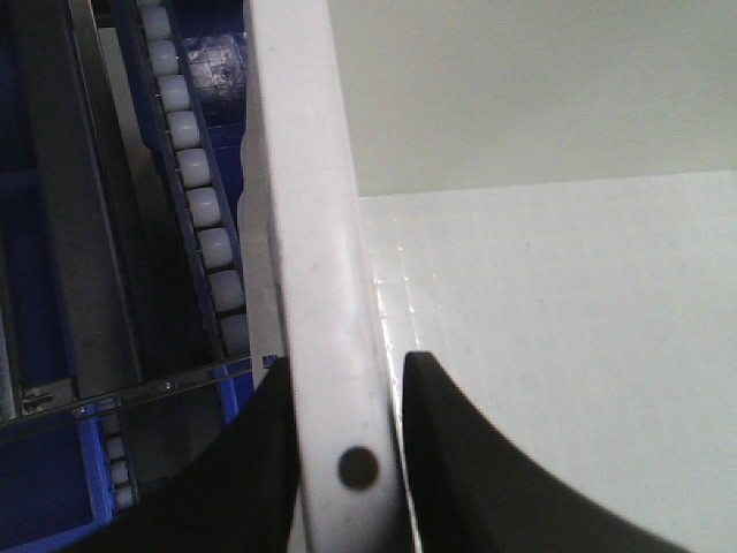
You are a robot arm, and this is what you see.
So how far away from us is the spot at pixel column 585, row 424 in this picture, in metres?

0.310 metres

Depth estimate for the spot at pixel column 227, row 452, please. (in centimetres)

7.8 centimetres

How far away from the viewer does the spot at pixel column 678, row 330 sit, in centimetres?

34.4 centimetres

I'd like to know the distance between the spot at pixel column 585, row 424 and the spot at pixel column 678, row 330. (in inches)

3.5 inches

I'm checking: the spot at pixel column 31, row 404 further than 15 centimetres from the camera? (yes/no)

yes

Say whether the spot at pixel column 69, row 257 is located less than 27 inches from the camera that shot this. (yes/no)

yes

